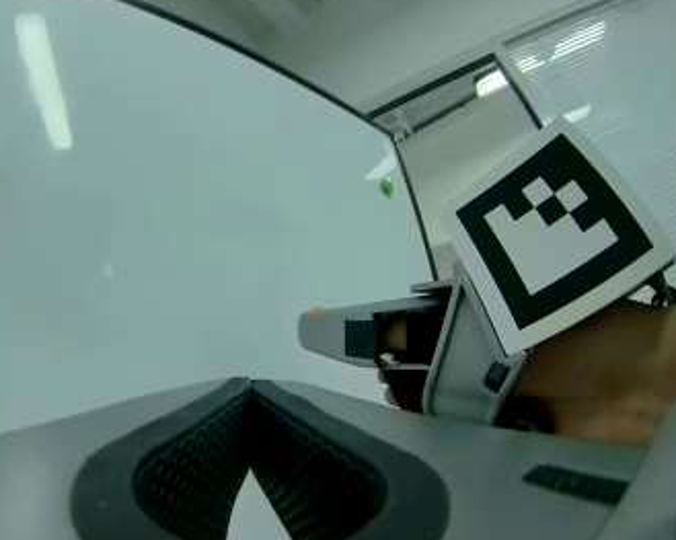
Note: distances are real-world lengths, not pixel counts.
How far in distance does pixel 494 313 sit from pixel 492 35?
170.3 cm

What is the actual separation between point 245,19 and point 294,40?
40.0cm

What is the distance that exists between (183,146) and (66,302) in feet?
0.574

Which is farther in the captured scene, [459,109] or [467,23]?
[459,109]

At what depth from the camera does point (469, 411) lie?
112 mm

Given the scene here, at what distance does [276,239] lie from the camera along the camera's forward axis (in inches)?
11.91

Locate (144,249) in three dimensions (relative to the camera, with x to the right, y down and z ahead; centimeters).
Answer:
(-14.0, -1.3, 19.8)

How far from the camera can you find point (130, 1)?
0.233 meters

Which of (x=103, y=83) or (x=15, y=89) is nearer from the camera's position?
(x=15, y=89)

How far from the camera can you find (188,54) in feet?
0.920

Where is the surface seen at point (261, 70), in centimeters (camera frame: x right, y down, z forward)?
(-9.4, -28.2, 37.5)

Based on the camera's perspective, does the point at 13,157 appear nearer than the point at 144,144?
Yes

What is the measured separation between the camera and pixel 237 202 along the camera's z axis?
278 mm

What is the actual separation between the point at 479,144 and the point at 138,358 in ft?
12.070

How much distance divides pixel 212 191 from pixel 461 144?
3575 millimetres

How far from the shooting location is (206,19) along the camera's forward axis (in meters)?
1.324

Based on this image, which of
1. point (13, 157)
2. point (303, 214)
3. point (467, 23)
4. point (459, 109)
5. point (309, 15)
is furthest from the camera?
point (459, 109)

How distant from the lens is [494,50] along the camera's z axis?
1203mm

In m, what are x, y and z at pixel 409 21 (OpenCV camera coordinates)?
(0.466, -1.298, 1.404)

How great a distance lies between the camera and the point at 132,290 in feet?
0.604

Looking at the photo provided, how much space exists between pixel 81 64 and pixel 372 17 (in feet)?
6.191

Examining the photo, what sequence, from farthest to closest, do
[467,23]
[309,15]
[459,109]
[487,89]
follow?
[459,109] > [487,89] > [309,15] > [467,23]

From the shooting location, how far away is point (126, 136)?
0.204m
